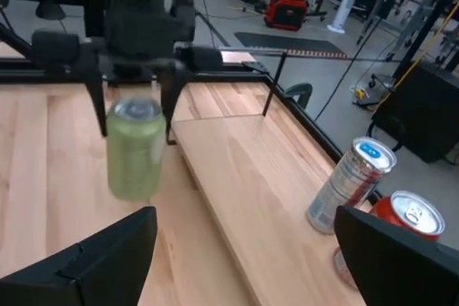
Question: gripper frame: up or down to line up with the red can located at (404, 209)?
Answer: down

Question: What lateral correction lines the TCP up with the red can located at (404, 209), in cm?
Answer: 17.4 centimetres right

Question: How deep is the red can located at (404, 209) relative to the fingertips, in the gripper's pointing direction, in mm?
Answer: ~166 millimetres

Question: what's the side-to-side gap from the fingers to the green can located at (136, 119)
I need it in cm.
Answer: 10.0 centimetres left

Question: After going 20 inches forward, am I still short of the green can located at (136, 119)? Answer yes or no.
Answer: no

